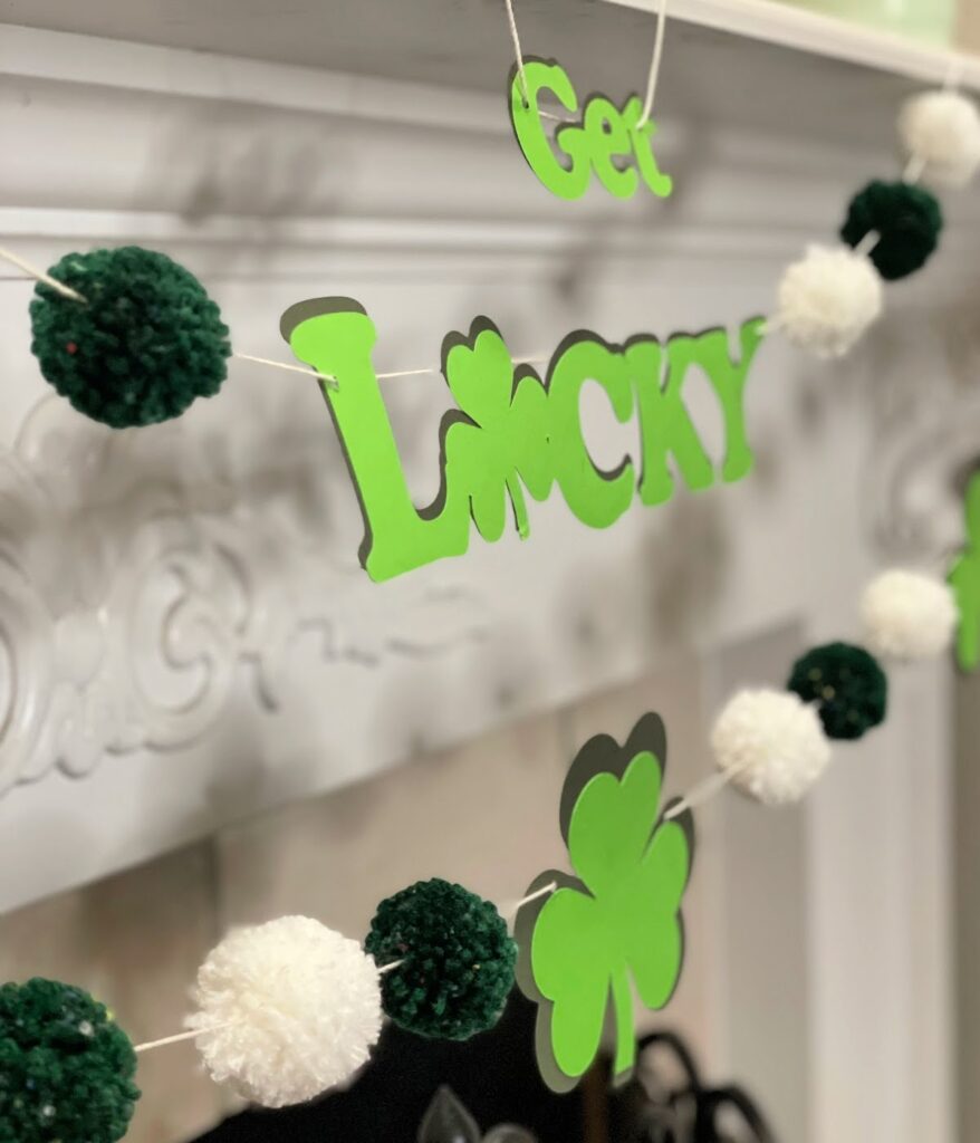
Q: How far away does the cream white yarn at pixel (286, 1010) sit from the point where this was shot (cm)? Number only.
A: 65.1
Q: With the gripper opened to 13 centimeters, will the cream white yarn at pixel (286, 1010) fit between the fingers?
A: Yes.
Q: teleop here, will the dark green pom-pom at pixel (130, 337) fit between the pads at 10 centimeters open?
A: Yes.
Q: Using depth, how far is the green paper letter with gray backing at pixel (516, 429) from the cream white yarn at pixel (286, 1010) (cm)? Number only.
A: 22.4
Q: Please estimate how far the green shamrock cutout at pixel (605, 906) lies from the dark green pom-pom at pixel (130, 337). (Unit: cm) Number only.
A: 29.2
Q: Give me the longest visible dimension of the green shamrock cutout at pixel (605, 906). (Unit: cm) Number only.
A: 14.6
